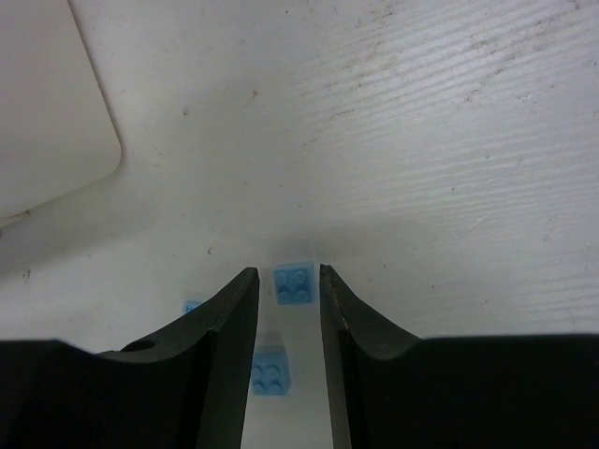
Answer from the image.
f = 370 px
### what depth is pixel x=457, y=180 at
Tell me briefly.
Roughly 144 millimeters.

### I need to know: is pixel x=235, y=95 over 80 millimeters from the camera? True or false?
True

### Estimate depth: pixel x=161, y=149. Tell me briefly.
169 millimeters from the camera.

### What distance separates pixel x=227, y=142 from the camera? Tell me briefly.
Estimated at 162 millimeters.

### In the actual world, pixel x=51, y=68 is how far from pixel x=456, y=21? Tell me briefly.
Best guess: 153 millimeters.

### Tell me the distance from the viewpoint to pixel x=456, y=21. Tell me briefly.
Close to 136 millimeters.

